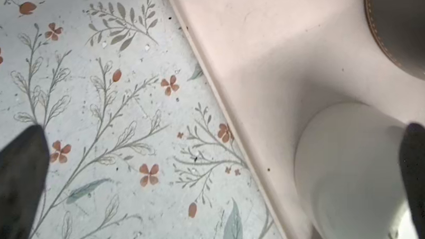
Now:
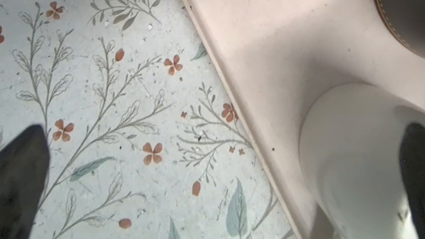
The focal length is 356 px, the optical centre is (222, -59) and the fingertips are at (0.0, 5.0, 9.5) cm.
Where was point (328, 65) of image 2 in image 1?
[322, 85]
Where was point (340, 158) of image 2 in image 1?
[335, 178]
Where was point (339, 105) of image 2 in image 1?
[333, 124]
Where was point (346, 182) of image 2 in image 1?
[340, 202]
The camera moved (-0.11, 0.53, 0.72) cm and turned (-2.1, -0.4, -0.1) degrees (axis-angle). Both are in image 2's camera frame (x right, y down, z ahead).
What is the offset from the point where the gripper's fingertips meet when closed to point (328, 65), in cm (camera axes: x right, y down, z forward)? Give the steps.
Same point in image 1: (322, 85)
Lens distortion: small
With the camera's turn undone = (322, 85) rotated by (2.1, 0.4, 0.1) degrees = (323, 70)
Disparity in x = 323 − 328 = -5 px, too small to triangulate
Estimated depth ≈ 25.3 cm
Right of the camera ≈ 7.6 cm
Down from the camera ≈ 8.3 cm
From the fingertips = (right, down, depth) − fingertips = (7.6, 8.3, 25.3) − (0.0, 5.0, 9.5) = (7.6, 3.3, 15.8) cm
Would the fingertips close on that exact spot? no
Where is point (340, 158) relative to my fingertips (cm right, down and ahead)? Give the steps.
Same point in image 1: (335, 178)
Lens distortion: small
With the camera's turn undone = (335, 178) rotated by (2.1, 0.4, 0.1) degrees = (335, 160)
Disparity in x = 335 − 340 = -5 px, too small to triangulate
Estimated depth ≈ 18.7 cm
Right of the camera ≈ 6.2 cm
Down from the camera ≈ 10.7 cm
From the fingertips = (right, down, depth) − fingertips = (6.2, 10.7, 18.7) − (0.0, 5.0, 9.5) = (6.2, 5.7, 9.2) cm
Would the fingertips close on that exact spot? no
